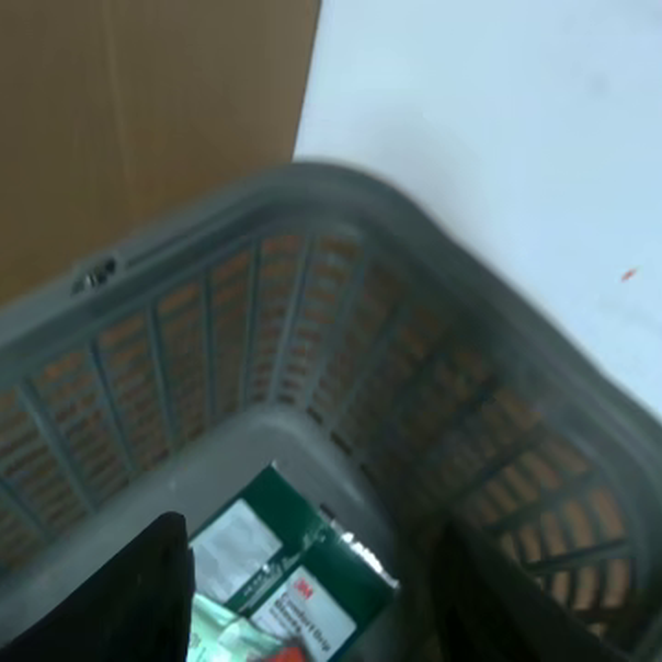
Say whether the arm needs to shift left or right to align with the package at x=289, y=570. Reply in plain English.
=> The lateral correction needed for the package at x=289, y=570 is to the left.
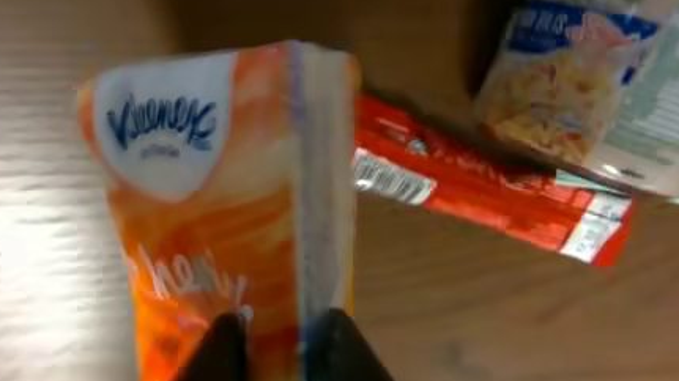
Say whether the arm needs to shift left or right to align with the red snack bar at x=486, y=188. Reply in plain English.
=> The lateral correction needed for the red snack bar at x=486, y=188 is to the right.
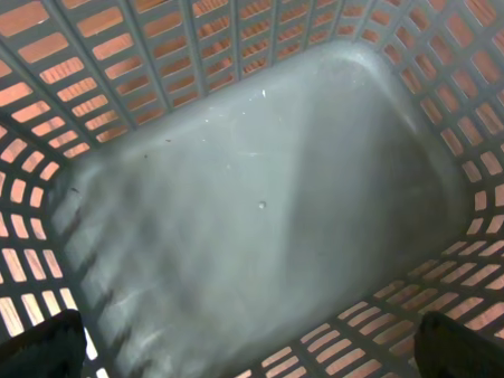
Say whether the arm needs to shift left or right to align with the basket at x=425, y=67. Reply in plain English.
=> The lateral correction needed for the basket at x=425, y=67 is to the right.
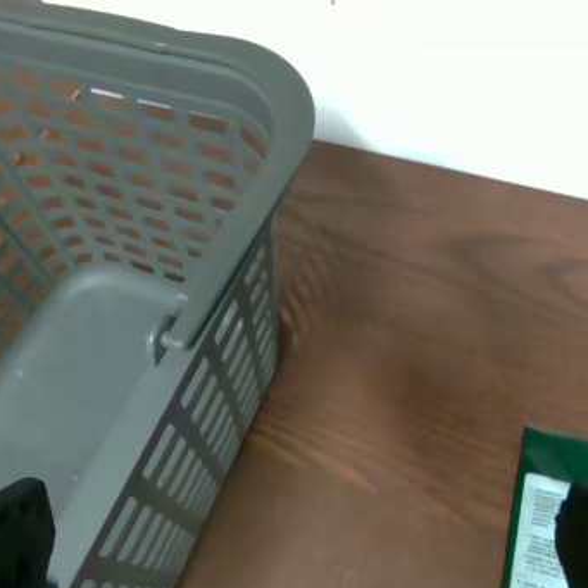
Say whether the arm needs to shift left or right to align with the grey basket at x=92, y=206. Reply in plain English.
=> The lateral correction needed for the grey basket at x=92, y=206 is to the left.
